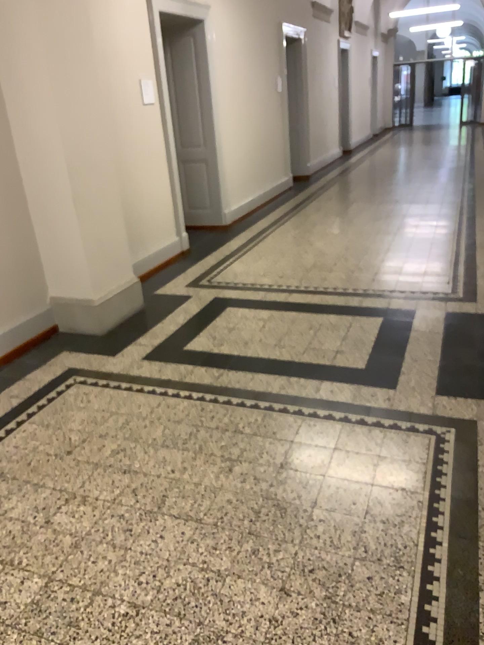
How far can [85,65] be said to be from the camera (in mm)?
3660

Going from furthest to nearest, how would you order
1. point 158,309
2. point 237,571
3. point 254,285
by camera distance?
point 254,285 → point 158,309 → point 237,571

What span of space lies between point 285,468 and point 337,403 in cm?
61

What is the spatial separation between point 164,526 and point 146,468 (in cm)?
39

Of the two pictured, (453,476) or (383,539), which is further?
(453,476)

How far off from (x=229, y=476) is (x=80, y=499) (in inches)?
25.1

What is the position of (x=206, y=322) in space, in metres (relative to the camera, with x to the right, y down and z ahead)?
(-0.27, 0.01, 4.05)

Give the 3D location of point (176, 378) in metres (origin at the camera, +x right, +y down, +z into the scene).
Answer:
(-0.40, 0.35, 3.27)

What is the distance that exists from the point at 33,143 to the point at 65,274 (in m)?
0.90

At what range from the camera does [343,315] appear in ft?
13.1

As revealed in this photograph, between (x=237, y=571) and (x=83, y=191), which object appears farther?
(x=83, y=191)

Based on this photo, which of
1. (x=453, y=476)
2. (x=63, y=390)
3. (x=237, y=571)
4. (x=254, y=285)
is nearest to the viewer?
(x=237, y=571)

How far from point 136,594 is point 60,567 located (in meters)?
0.33

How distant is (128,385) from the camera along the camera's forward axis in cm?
323

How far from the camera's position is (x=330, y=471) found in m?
2.37

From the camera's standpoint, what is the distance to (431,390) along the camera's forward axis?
2926 mm

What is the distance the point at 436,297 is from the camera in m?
4.22

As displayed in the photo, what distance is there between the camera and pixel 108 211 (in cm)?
397

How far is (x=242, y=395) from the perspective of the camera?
3.03m

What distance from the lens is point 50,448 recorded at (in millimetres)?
2666

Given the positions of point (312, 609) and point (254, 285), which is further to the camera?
point (254, 285)

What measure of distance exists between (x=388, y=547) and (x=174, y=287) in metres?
3.29

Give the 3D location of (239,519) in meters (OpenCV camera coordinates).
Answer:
(-0.01, 0.78, 2.13)
